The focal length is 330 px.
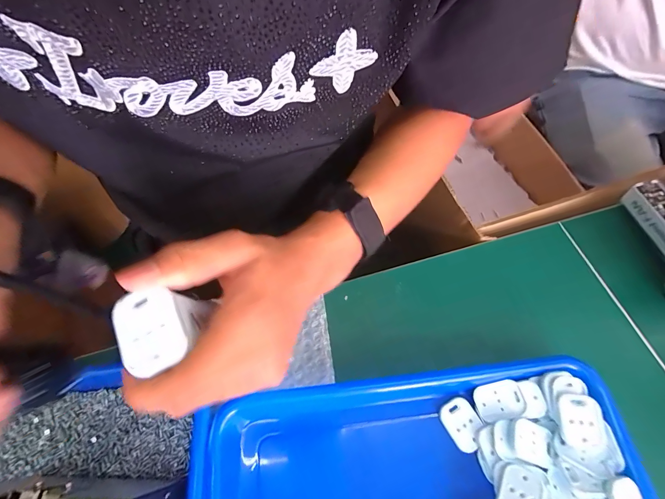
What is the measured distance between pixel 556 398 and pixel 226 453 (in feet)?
0.901

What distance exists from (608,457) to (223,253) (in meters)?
0.325

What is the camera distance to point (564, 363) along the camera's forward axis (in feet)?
0.953

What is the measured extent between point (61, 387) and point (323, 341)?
199 mm

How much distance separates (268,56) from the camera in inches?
6.93

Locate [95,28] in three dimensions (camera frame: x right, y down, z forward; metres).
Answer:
(-0.113, -0.105, 0.159)

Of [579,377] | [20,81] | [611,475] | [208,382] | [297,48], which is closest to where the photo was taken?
[208,382]

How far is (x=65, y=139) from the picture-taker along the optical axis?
0.812 ft

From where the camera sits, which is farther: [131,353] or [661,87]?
[661,87]

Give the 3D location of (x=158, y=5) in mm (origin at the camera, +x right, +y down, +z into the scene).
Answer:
(-76, -108, 147)

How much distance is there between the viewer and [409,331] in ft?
2.400

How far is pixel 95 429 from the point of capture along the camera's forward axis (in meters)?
0.282

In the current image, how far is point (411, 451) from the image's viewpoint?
297mm

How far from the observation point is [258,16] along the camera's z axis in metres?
0.160

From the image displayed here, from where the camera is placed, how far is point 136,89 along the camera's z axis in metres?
0.187

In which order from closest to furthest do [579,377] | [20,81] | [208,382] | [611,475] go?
[208,382] < [20,81] < [611,475] < [579,377]

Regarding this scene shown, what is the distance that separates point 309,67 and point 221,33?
5.4cm

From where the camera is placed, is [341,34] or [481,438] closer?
[341,34]

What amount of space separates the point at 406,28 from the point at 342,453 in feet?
1.099

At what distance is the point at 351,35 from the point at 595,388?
33.0cm

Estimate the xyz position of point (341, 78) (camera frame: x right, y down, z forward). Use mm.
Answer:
(6, -108, 211)

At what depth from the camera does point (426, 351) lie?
0.701 meters

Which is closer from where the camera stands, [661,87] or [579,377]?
[579,377]
